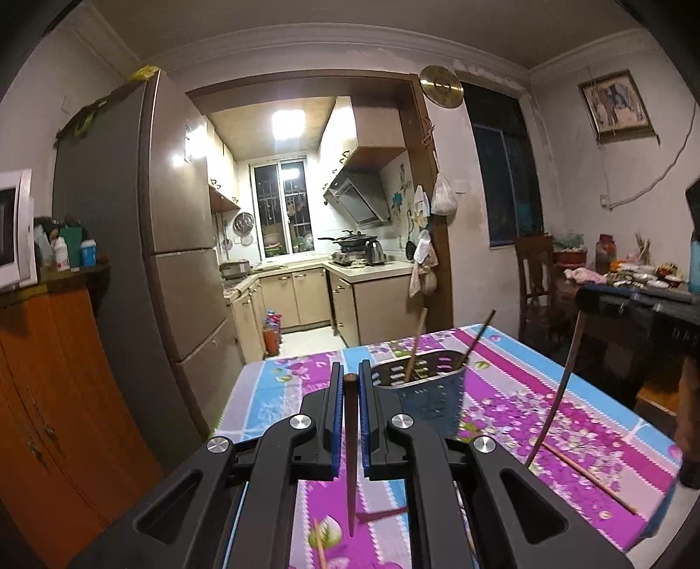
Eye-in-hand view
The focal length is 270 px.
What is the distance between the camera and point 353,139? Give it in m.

1.670 metres from the camera.

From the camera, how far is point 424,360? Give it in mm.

Its depth is about 397 millimetres.

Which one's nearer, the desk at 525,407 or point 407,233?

That's the desk at 525,407.

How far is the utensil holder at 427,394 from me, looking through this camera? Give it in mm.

Its depth is about 331 millimetres.

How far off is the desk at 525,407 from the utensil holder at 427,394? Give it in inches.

~9.7 inches

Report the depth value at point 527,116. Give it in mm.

1626 millimetres or so.

